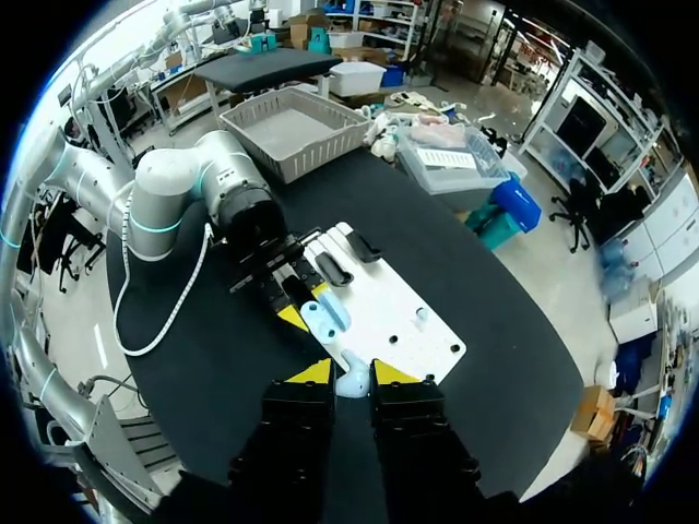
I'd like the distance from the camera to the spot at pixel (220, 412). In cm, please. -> About 26.0 cm.
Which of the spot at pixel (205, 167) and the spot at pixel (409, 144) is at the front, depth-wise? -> The spot at pixel (205, 167).
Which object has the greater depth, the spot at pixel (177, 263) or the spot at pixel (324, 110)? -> The spot at pixel (324, 110).
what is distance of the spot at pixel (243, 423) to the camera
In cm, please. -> About 25.9 cm.
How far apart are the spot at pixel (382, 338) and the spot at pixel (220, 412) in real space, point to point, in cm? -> About 27.8 cm.
